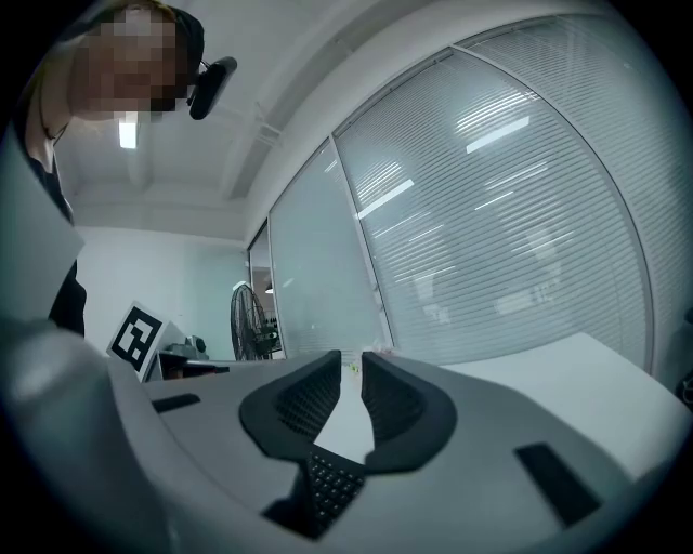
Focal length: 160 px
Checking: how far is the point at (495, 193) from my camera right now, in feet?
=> 1.4 ft.
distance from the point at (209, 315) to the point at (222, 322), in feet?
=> 0.6 ft.
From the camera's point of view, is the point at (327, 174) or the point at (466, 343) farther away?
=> The point at (327, 174).
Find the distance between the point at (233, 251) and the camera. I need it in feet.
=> 6.6 ft.
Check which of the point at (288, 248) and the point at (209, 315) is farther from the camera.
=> The point at (209, 315).
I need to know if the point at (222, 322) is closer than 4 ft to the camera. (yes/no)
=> No.
